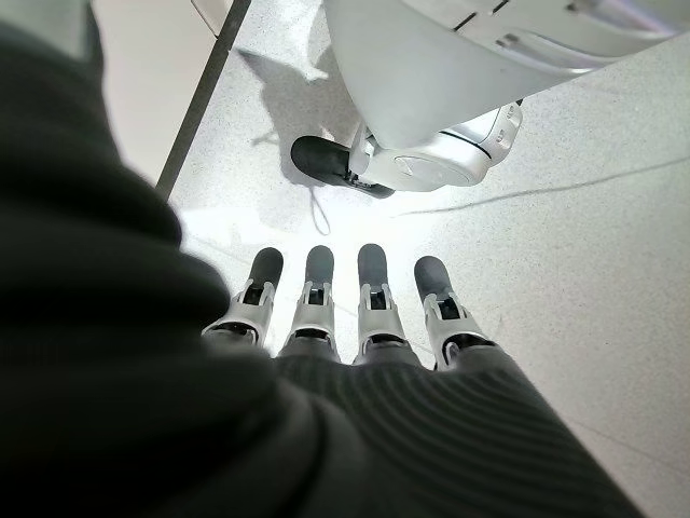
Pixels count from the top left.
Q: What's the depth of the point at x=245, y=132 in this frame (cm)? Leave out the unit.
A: 49.5
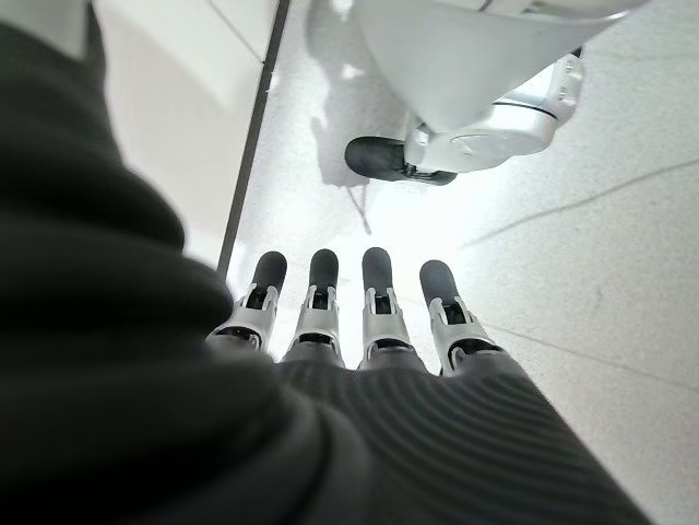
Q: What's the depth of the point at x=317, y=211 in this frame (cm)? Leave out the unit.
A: 53.8
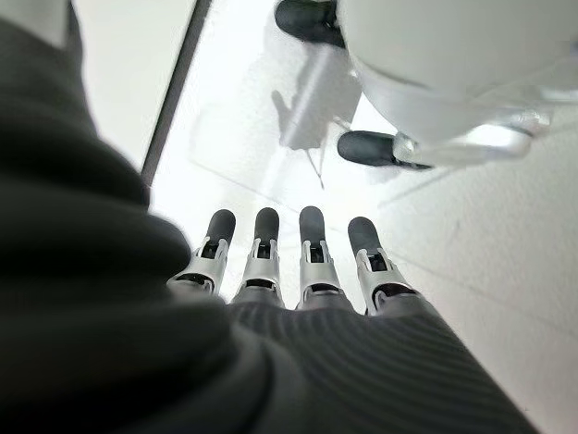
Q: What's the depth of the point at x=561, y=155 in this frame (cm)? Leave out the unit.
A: 46.6
